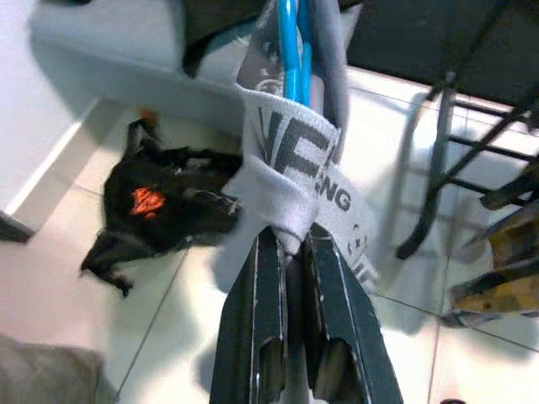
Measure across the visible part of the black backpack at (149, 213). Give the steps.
Real size ≈ 29.3 cm
Opposite edges: (104, 196), (217, 239)
Size in the image = √((217 - 104)² + (239 - 196)²) = 121 px
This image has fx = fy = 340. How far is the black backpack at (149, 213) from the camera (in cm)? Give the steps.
Distance = focal length × real size / size in the image = 340 × 29.3 / 121 = 82.3 cm
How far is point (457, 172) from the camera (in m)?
0.689
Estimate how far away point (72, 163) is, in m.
0.875
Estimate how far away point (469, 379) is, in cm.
70.9
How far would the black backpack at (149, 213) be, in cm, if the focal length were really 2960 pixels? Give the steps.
Distance = focal length × real size / size in the image = 2960 × 29.3 / 121 = 716.8 cm
